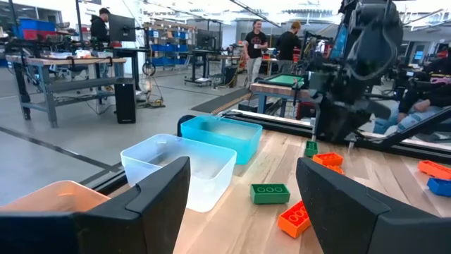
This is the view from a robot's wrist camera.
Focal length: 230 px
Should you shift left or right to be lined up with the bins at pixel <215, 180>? left
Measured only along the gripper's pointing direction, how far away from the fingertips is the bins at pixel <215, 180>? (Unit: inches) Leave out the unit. 8.0
